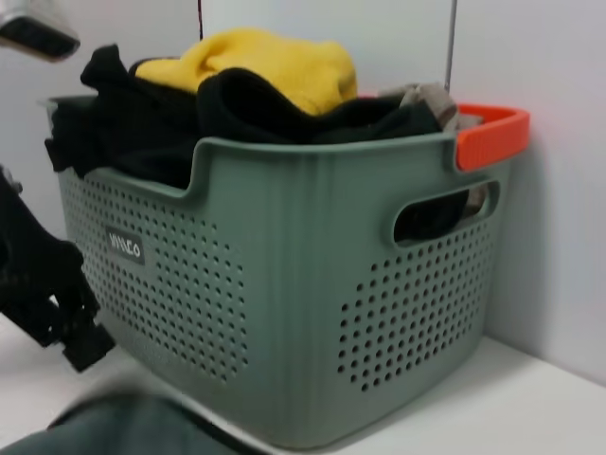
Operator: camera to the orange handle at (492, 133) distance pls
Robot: Close to 374 mm.
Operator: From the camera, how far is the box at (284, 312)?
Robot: I'd estimate 332 mm.
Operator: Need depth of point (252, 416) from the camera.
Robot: Roughly 374 mm.
